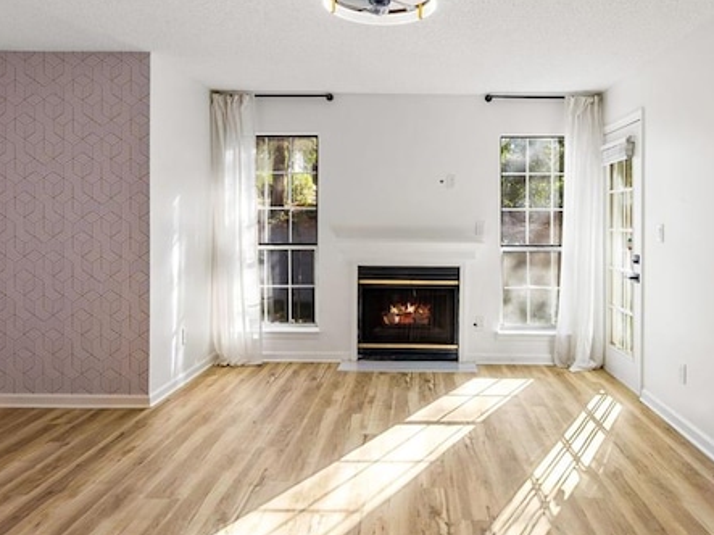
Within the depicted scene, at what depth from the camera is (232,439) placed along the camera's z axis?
11.9 feet

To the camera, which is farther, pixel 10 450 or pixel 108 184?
pixel 108 184

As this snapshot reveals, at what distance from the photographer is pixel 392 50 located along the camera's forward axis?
4.17 metres

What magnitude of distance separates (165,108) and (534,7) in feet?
9.03

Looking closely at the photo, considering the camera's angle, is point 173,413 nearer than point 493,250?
Yes

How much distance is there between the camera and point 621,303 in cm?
495

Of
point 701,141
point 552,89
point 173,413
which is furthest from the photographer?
point 552,89

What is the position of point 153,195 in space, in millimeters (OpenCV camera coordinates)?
(-1439, -511, 4380)

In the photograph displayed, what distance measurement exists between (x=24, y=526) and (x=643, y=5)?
390cm

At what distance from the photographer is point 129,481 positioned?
304 cm

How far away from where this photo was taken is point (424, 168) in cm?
564

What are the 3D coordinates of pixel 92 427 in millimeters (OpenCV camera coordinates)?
(-1657, 1011, 3893)

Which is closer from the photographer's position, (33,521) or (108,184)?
(33,521)

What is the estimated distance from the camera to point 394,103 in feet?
18.5

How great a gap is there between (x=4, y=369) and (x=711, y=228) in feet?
15.5

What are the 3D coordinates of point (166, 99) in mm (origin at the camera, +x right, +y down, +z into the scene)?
(-1417, -1263, 4604)

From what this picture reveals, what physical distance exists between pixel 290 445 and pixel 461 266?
2720mm

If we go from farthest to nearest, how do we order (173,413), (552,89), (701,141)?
(552,89), (173,413), (701,141)

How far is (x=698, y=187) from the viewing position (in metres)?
3.44

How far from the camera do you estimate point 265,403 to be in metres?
4.38

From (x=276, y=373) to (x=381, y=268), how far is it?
4.46 ft

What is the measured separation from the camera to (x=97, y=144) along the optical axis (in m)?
4.32

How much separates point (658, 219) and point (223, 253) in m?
3.63
